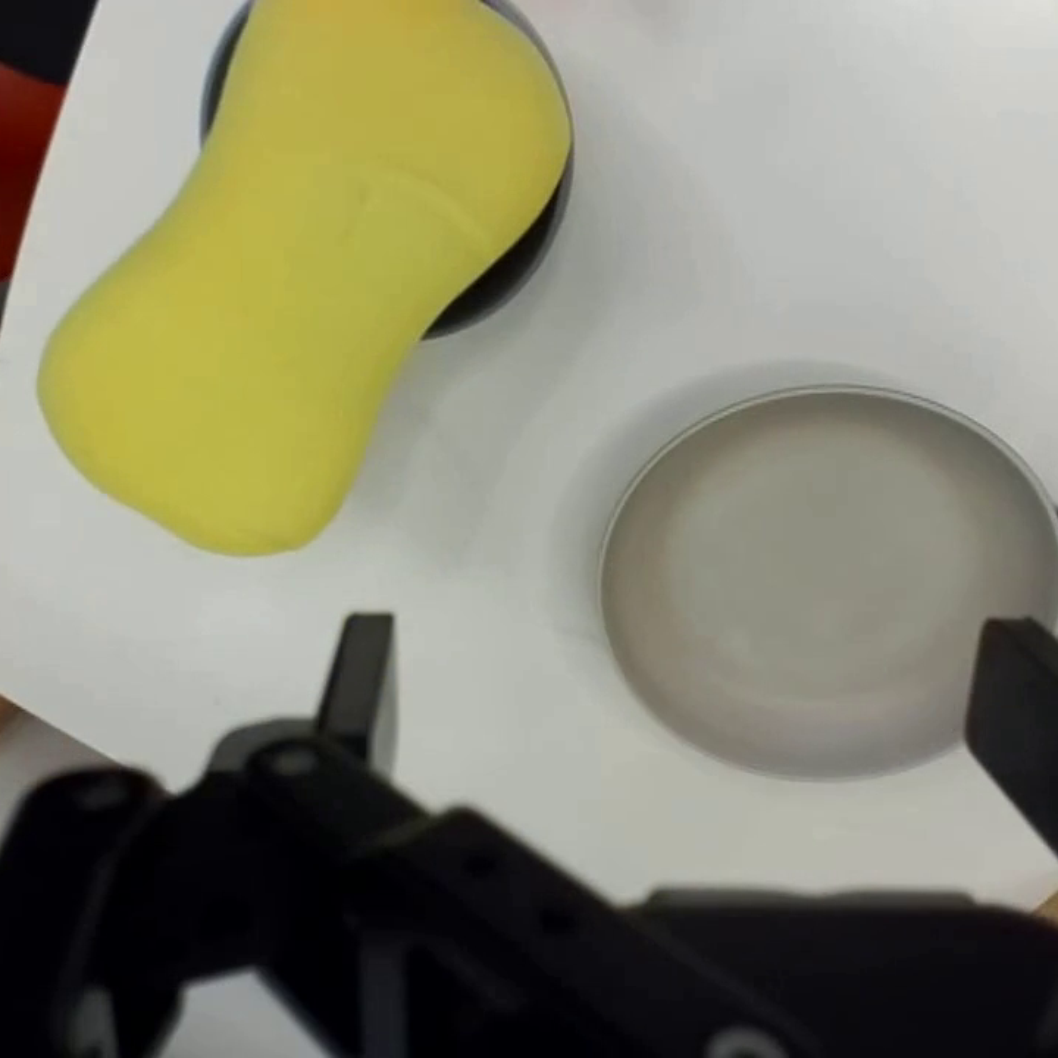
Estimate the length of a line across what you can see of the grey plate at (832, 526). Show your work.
Actual size ≈ 22.3 cm
Opposite edges: (686, 740), (961, 416)
Size in the image = √((961 − 686)² + (740 − 416)²) = 425 px
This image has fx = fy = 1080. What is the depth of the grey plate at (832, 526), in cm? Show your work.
Distance = focal length × actual size / size in the image = 1080 × 22.3 / 425 = 56.7 cm
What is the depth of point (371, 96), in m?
0.379
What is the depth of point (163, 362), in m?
0.399
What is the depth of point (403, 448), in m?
0.599
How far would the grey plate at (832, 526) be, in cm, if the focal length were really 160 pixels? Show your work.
Distance = focal length × actual size / size in the image = 160 × 22.3 / 425 = 8.4 cm
